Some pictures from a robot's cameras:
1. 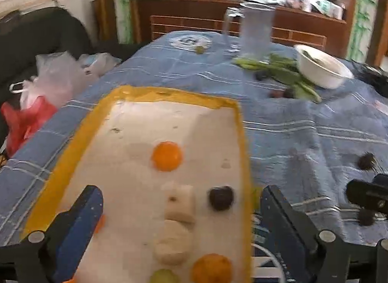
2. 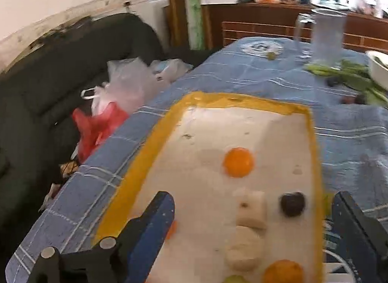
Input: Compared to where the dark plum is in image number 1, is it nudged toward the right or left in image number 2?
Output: right
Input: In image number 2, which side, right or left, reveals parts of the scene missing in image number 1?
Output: left
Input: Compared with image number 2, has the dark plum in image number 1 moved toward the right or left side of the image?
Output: left
